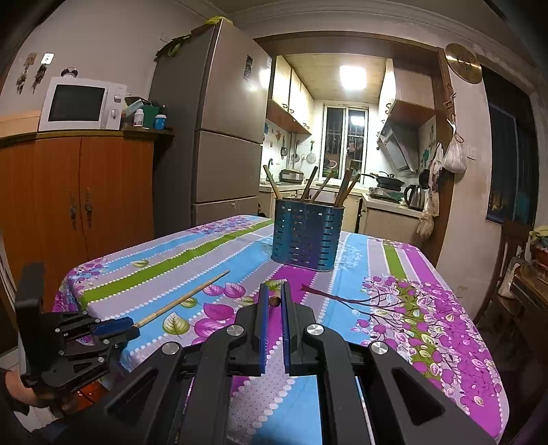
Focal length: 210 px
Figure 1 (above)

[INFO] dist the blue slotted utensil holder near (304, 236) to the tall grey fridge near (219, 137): 775 millimetres
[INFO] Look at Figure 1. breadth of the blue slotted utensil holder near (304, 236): 142 millimetres
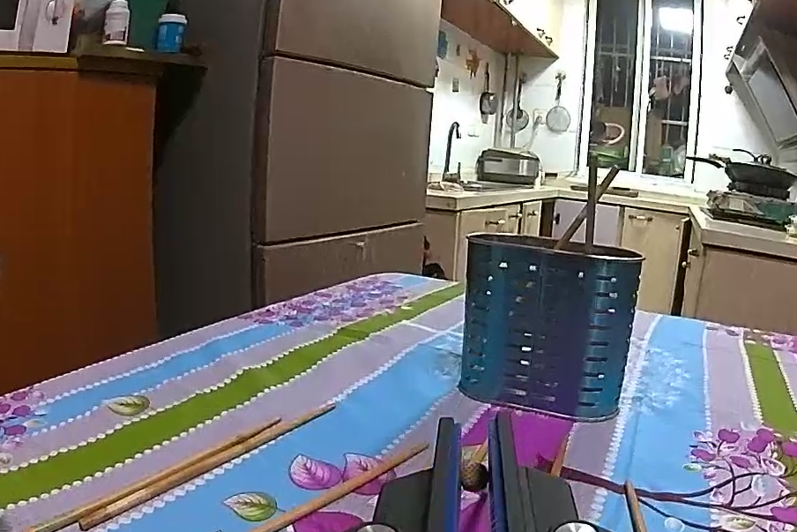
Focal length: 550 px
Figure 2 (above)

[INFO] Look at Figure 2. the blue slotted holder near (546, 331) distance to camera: 440 millimetres
